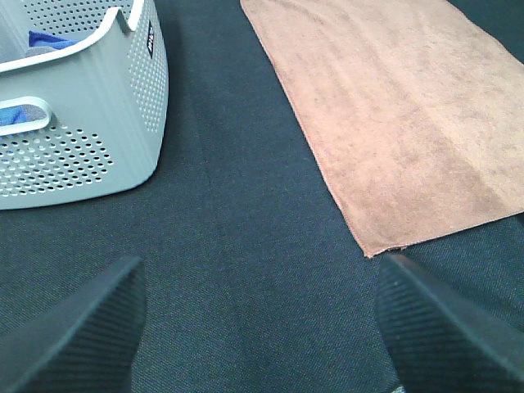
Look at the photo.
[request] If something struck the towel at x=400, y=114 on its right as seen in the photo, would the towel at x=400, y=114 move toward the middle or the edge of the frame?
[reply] the middle
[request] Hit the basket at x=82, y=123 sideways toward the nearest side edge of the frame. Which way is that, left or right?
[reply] left
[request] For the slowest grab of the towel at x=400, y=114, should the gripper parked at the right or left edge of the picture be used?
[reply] left
